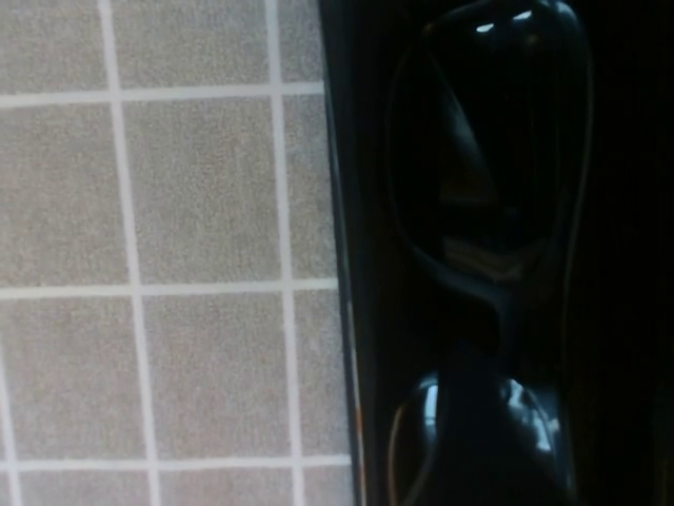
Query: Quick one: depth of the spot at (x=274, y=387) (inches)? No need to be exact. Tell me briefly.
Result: Roughly 7 inches.
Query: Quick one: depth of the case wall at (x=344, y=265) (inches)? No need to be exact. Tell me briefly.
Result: Roughly 6 inches.
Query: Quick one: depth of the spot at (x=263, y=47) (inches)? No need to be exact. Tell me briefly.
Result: Roughly 6 inches.
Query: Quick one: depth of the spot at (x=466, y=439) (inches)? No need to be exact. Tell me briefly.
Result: Roughly 3 inches.
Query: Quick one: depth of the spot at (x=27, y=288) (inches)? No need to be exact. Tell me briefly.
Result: Roughly 7 inches.
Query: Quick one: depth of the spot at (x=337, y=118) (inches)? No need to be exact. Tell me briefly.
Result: Roughly 6 inches.
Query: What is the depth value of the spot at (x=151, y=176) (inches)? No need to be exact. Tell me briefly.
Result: Roughly 6 inches from the viewpoint.
